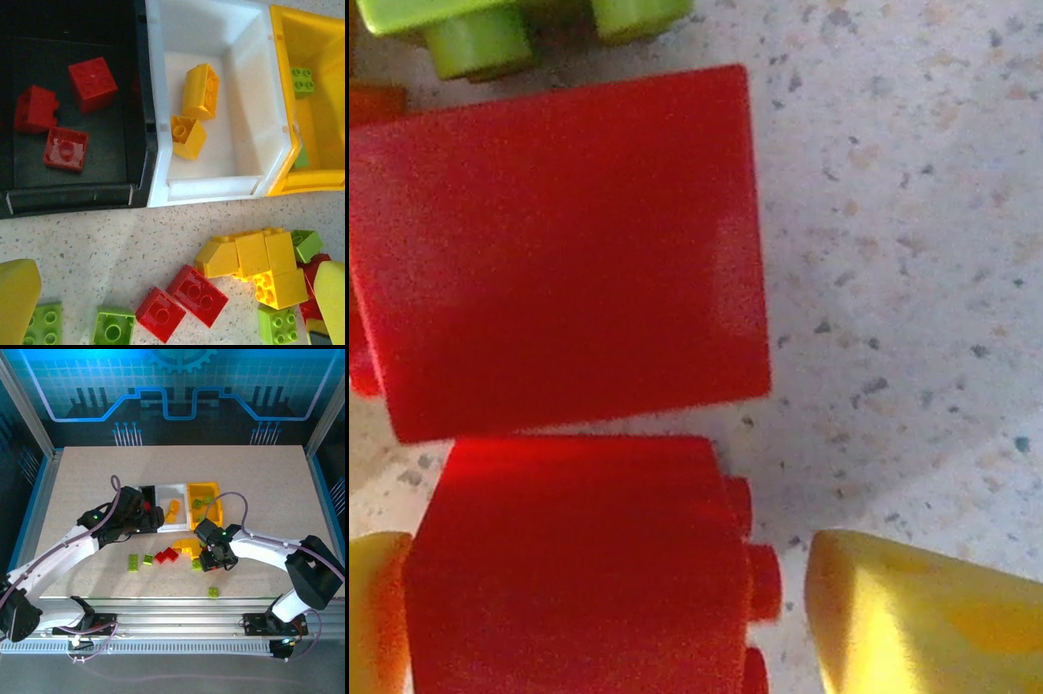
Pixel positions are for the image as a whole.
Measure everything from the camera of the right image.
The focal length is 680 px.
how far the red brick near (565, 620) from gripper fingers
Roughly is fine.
The red brick near (565, 620) is 2 cm away.
